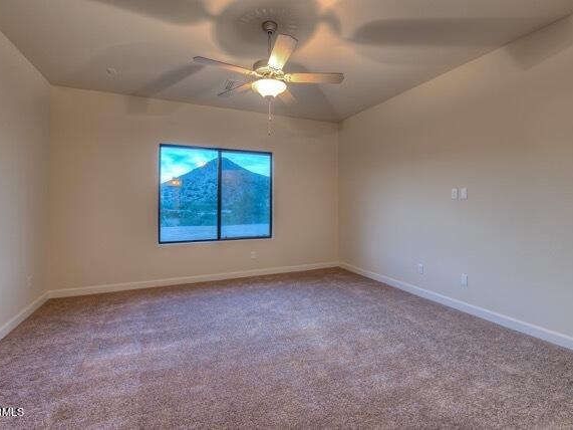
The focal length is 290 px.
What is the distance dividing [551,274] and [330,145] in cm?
367

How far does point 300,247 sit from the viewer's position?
17.1ft

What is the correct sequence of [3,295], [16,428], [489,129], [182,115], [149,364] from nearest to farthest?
[16,428] < [149,364] < [3,295] < [489,129] < [182,115]

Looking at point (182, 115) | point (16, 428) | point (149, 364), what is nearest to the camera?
point (16, 428)

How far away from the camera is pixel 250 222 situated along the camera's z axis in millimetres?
4884

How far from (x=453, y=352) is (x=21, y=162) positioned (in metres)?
4.46

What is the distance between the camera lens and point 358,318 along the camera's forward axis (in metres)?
3.09

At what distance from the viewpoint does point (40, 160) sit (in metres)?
3.31

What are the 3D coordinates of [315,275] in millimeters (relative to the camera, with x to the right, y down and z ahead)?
(476, 1015, 4845)

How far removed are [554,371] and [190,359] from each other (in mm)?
2712

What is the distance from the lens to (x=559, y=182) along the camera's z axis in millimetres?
2606

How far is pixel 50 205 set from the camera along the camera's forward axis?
359 cm

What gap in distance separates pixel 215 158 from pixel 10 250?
275 cm

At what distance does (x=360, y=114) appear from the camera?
488 cm

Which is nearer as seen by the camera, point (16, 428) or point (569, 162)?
point (16, 428)

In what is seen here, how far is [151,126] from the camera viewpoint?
4.10m

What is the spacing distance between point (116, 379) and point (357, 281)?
134 inches

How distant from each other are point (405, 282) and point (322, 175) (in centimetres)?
234

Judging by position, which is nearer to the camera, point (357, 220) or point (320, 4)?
point (320, 4)

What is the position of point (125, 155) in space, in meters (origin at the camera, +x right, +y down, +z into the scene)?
(-2.27, -0.84, 3.97)

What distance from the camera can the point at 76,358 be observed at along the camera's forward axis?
2.23 meters

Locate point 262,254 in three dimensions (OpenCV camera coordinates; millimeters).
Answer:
(-421, 674, 4893)

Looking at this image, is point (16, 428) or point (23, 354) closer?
point (16, 428)
